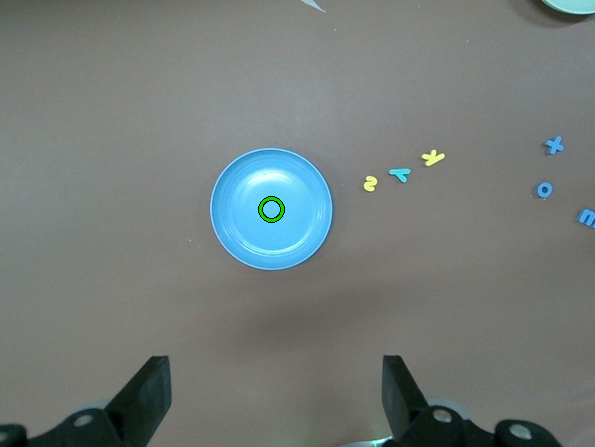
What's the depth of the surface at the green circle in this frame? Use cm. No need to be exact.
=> approximately 60 cm
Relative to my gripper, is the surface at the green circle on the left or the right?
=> left
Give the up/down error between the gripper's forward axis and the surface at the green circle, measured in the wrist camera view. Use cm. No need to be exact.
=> up: 5 cm
